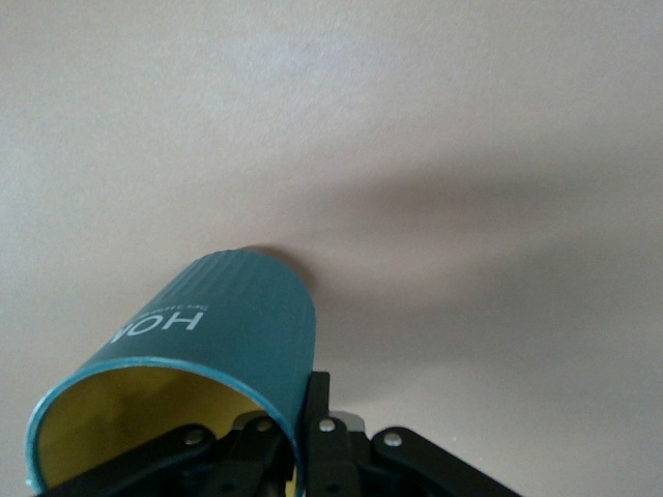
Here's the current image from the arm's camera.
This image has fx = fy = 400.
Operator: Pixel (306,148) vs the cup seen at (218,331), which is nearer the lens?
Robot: cup seen at (218,331)
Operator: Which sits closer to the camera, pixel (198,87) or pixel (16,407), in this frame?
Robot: pixel (198,87)
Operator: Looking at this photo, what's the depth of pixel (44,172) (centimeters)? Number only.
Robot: 20.8
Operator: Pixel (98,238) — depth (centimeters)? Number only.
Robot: 21.6
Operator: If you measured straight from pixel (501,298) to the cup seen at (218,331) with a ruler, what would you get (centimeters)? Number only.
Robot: 14.5
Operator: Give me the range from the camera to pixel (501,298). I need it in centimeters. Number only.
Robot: 20.4
